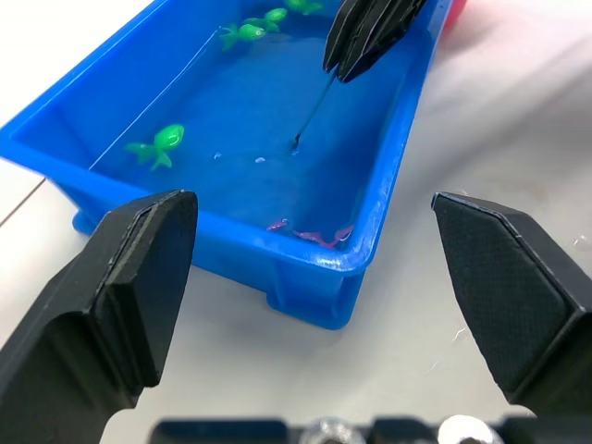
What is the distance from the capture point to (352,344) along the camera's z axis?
19.5 centimetres

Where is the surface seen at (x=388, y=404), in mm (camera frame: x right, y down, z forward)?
(45, 91, 177)

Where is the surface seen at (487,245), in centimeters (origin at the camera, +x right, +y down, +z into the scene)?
(4.0, 0.5, 7.4)

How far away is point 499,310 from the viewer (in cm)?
7.1

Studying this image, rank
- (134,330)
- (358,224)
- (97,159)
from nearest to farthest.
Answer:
(134,330) < (358,224) < (97,159)

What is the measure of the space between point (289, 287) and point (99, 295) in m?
0.13

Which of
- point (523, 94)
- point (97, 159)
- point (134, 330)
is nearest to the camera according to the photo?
point (134, 330)

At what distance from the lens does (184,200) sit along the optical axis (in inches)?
3.35

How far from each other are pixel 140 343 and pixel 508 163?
0.951 ft

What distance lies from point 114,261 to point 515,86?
1.214 feet

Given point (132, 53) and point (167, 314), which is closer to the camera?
point (167, 314)

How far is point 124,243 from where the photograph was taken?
2.53 inches

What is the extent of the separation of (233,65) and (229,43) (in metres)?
0.03

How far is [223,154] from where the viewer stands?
243 mm

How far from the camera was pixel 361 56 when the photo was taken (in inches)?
7.39

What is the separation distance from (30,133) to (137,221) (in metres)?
0.17

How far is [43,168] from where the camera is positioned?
6.66 inches

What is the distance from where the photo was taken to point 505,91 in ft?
1.04

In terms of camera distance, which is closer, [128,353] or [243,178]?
[128,353]

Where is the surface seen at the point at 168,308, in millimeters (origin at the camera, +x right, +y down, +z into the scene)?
(-26, 18, 73)

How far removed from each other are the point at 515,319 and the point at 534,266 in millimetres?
11

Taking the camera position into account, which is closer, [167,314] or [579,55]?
[167,314]

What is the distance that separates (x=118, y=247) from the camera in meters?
0.06
